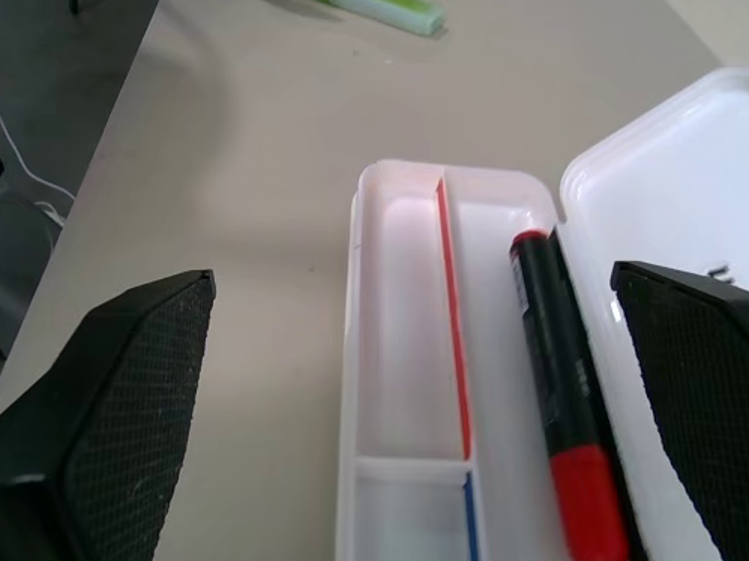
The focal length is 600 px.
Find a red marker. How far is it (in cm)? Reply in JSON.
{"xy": [568, 417], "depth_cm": 19.8}
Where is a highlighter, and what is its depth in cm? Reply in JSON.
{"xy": [380, 2], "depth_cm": 39.2}
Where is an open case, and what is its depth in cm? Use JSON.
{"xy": [527, 372], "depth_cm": 22.2}
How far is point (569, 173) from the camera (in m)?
0.277
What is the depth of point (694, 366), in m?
0.079
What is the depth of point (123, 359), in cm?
6.7
